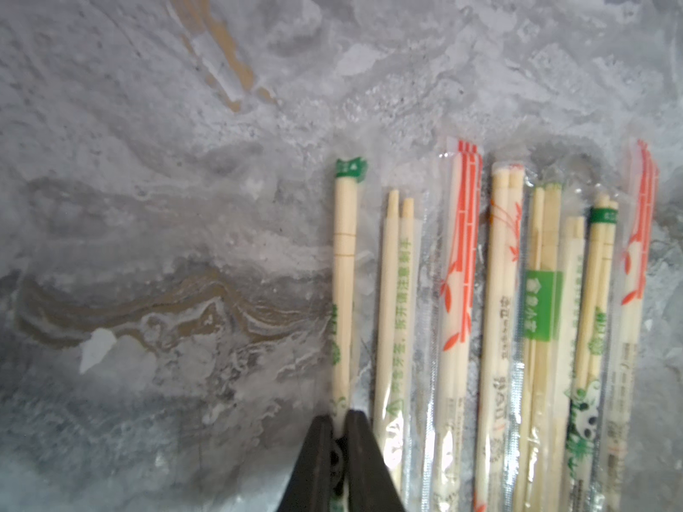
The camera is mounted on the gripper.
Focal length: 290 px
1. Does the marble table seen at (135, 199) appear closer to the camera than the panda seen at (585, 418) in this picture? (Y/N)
Y
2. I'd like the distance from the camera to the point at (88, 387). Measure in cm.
Approximately 7.8 cm.
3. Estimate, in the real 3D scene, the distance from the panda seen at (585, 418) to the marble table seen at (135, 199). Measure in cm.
About 19.0 cm apart.
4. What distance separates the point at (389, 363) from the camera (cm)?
Maybe 9.8 cm.
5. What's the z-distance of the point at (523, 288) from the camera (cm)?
Looks like 11.4 cm.
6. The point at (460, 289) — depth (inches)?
4.1 in.
